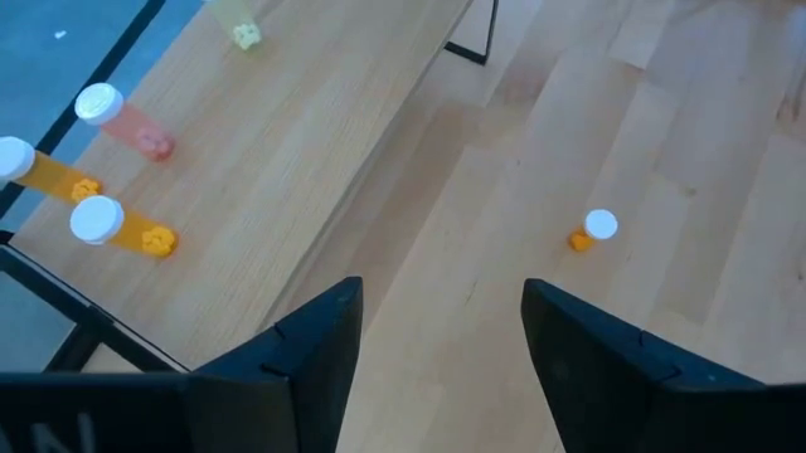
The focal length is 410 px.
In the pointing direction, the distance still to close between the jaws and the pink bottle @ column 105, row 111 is 0.16 metres.
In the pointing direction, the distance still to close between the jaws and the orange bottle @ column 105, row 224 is 0.12 metres.
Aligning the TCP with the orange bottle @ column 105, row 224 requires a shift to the left.
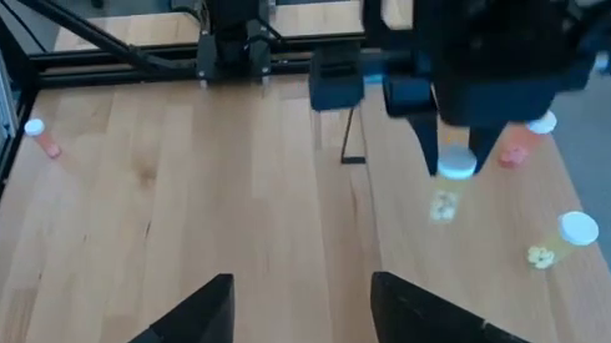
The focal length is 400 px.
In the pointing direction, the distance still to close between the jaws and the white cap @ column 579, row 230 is 0.18 metres.
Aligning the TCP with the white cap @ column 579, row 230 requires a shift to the right.
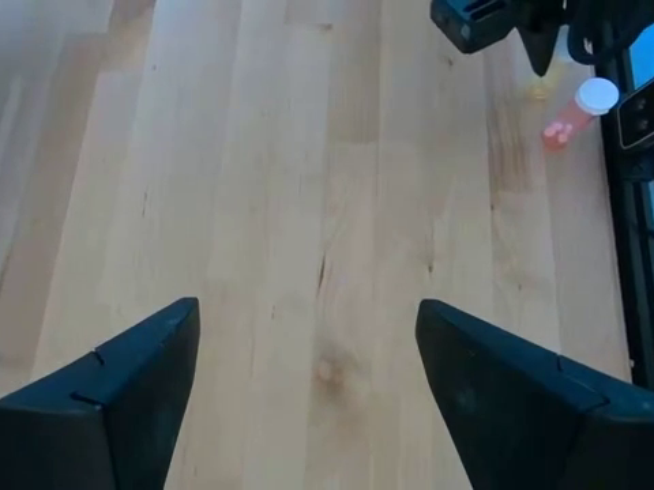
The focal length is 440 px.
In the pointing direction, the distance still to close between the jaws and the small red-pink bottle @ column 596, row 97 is 0.25 metres.
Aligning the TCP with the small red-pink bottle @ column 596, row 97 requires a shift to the right.
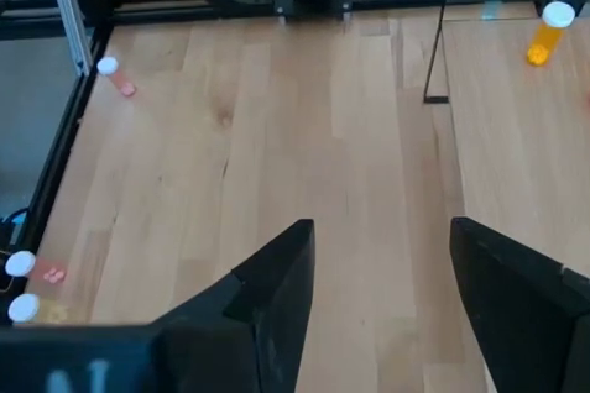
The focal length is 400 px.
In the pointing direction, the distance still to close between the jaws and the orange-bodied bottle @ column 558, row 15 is 0.28 metres.
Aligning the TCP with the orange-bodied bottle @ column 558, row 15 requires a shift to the right.
